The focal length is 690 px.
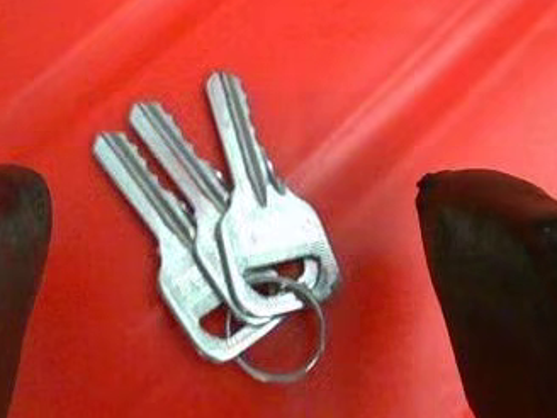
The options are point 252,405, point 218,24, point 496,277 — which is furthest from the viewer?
point 218,24

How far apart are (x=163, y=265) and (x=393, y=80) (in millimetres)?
54

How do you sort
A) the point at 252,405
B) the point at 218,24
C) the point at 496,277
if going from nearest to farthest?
the point at 496,277, the point at 252,405, the point at 218,24

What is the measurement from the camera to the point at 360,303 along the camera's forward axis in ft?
0.376

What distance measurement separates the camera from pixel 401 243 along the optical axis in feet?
0.390

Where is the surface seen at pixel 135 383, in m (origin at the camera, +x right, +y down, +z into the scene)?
(-0.023, 0.027, 0.106)

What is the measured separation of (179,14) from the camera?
0.418 ft

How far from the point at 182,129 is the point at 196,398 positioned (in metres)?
0.046

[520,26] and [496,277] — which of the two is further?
[520,26]

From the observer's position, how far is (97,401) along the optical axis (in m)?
0.104

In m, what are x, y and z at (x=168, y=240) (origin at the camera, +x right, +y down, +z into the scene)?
(-0.018, 0.005, 0.112)

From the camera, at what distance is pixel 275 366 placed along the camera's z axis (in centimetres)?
11.0

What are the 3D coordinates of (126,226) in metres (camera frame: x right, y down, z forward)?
(-0.026, 0.003, 0.114)

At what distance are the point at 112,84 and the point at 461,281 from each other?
6.9 cm

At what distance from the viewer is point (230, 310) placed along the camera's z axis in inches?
4.31

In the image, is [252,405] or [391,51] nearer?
[252,405]

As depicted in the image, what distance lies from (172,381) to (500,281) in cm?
5.2

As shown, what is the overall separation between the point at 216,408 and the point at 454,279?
41 millimetres

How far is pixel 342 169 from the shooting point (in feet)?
0.400

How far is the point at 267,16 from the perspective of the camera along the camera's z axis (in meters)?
0.129

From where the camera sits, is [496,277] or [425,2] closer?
[496,277]

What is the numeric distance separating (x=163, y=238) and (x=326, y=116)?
37 millimetres

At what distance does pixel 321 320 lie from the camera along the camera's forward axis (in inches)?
4.37
